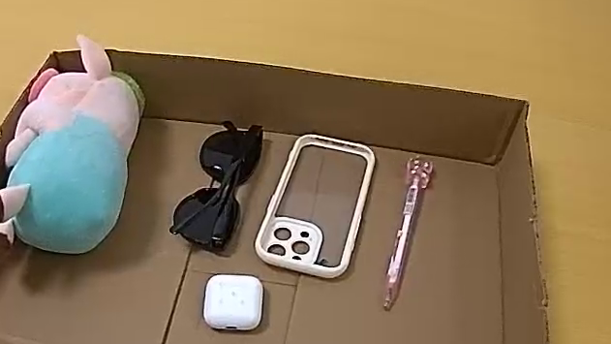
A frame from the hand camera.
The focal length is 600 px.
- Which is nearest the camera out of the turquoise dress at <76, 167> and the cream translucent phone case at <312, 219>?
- The turquoise dress.
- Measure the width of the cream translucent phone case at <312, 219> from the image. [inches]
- Approx. 3 inches.
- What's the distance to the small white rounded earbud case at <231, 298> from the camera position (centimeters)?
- Approx. 44 centimeters.
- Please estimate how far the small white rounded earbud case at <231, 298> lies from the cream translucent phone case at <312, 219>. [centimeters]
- Approx. 11 centimeters.
